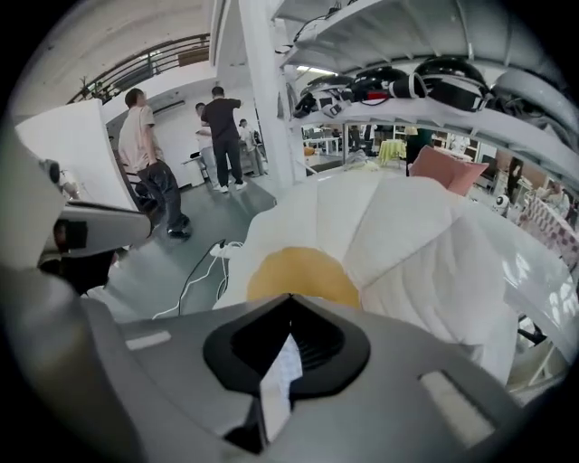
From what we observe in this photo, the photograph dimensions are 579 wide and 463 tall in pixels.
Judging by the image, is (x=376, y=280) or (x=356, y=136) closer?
(x=376, y=280)

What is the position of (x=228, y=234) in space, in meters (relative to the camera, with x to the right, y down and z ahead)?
(-0.532, 0.051, 1.119)

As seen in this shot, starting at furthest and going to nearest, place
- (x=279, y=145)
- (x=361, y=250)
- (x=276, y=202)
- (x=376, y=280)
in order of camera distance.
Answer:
1. (x=276, y=202)
2. (x=279, y=145)
3. (x=361, y=250)
4. (x=376, y=280)

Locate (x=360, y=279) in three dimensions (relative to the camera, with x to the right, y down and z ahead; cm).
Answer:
(22.1, 16.1, 38.7)

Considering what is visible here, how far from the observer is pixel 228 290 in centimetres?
49.1

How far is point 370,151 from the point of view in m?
3.693

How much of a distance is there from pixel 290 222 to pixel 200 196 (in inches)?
99.36

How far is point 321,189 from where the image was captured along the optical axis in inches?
20.88

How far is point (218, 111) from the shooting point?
1363mm

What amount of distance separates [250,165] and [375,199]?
4331 millimetres

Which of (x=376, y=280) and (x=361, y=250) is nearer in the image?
(x=376, y=280)

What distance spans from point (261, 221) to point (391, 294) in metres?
0.559

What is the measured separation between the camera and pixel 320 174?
103.4 cm

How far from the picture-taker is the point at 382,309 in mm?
278

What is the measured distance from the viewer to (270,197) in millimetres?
1649

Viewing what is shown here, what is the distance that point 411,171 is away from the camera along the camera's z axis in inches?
39.60

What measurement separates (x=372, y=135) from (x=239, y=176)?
4345mm

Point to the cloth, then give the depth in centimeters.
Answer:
(312, 274), 44.2 centimeters
